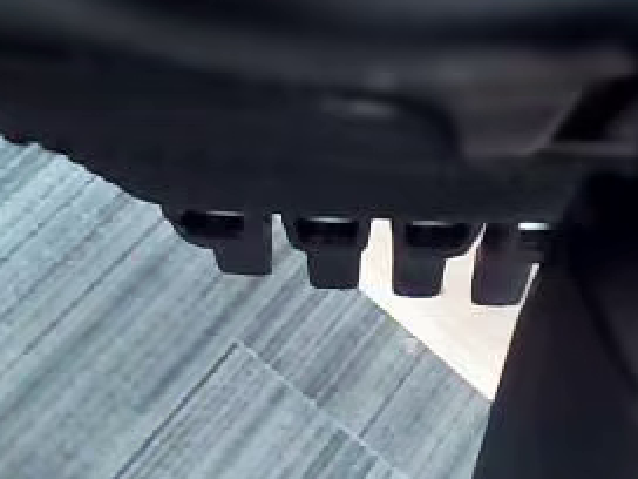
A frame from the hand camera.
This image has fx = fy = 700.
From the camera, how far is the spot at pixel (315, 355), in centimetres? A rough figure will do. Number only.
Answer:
61
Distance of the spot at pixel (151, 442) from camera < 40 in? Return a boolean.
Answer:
True
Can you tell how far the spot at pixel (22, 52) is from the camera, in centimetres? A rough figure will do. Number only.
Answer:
6
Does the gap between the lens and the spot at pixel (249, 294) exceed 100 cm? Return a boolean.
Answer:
False
